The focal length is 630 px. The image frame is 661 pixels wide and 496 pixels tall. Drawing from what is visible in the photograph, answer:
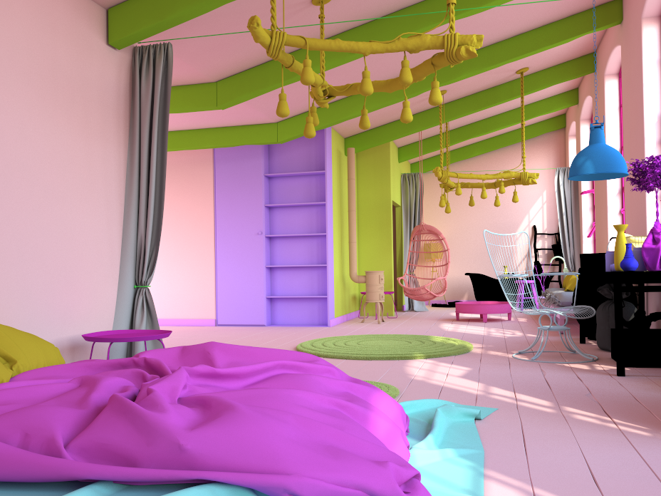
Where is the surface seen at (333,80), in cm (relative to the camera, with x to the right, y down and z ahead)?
(4, -207, 789)

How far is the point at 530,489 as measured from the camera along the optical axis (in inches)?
97.1

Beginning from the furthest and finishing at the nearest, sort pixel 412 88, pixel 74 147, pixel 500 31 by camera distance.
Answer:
pixel 412 88 > pixel 500 31 > pixel 74 147

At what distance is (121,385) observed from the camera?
2619 millimetres

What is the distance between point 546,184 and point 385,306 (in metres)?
5.11

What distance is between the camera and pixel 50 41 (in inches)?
170

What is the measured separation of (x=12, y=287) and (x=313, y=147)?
6.42 metres

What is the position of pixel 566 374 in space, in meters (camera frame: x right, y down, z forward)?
(1.88, 1.01, 5.05)

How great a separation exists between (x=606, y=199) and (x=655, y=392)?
5406 mm

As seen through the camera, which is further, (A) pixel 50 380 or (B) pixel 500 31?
(B) pixel 500 31

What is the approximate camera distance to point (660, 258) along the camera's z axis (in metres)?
5.04

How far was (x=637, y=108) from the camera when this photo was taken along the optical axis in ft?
23.4

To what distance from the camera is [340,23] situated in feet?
20.9

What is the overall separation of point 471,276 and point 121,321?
9.39 m

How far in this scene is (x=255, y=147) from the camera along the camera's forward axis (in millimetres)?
9772

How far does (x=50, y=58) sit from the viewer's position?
14.1 ft

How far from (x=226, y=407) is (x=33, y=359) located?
1.60m

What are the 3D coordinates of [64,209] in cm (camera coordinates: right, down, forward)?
(-186, -27, 440)

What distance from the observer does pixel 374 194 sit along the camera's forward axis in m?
11.5

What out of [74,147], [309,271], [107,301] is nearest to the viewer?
[74,147]

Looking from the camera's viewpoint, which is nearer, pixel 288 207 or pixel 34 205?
pixel 34 205

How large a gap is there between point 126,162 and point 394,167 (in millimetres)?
7390

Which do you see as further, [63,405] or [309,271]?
[309,271]
